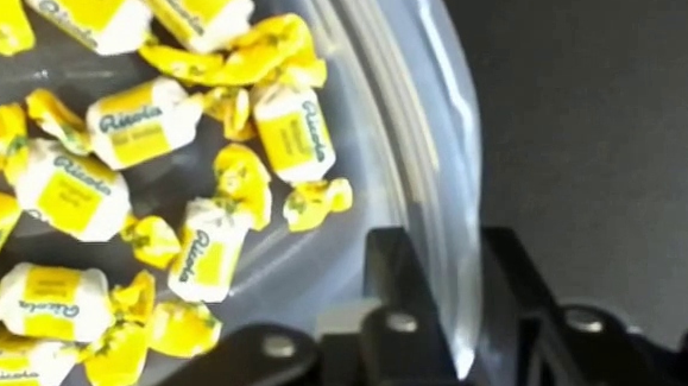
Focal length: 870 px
Input: How far from the camera would you say the candy at pixel [83, 4] is, in cm?
Output: 18.0 cm
Input: depth of pixel [374, 169]
Use cm.
Output: 19.7 cm
Input: i need the depth for pixel [264, 39]
Use cm.
Output: 18.8 cm
